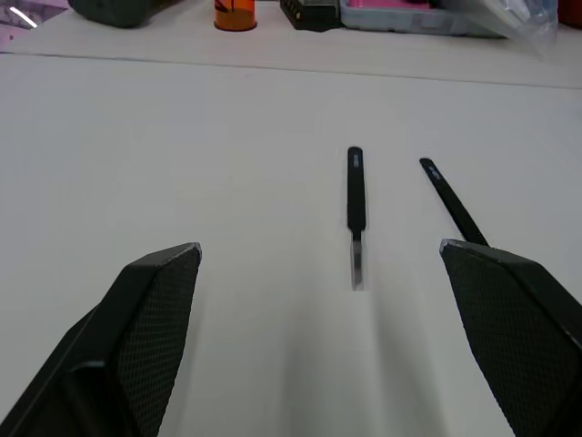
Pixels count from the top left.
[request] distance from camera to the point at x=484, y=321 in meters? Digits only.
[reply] 0.08
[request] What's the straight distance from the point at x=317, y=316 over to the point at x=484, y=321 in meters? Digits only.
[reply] 0.07
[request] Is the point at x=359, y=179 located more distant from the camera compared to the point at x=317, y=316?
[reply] yes
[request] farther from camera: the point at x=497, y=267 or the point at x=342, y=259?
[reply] point at x=342, y=259
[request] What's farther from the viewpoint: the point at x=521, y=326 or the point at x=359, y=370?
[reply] point at x=359, y=370
